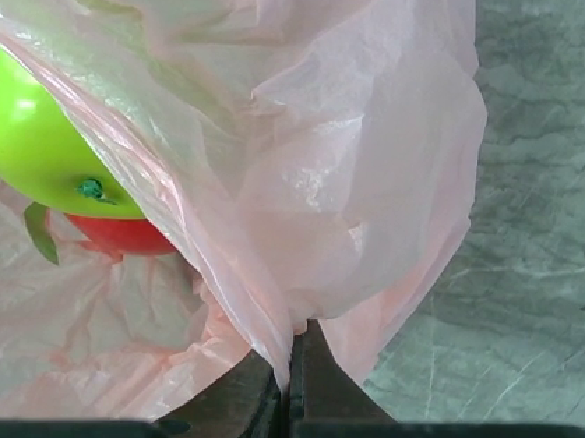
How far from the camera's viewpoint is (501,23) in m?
0.216

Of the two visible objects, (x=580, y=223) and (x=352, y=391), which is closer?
(x=352, y=391)

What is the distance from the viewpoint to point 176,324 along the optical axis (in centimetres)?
26.5

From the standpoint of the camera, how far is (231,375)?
0.098 m

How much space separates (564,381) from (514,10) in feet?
0.498

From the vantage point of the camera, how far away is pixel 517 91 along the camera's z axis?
0.710ft

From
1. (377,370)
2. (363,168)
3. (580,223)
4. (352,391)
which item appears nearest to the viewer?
(352,391)

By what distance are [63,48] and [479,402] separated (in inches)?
8.37

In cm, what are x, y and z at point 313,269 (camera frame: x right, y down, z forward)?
(0.5, 1.3, 13.3)

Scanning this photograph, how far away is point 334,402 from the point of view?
8.4 centimetres

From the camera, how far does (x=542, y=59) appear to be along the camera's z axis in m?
0.211

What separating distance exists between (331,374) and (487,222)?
0.152 metres

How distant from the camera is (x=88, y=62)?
0.391 ft

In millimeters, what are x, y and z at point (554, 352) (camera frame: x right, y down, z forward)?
(110, 56, 221)

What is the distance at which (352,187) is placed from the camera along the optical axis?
0.454 feet

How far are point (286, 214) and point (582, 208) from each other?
13.9 cm

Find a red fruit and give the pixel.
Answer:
(123, 236)

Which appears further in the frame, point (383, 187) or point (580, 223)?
point (580, 223)
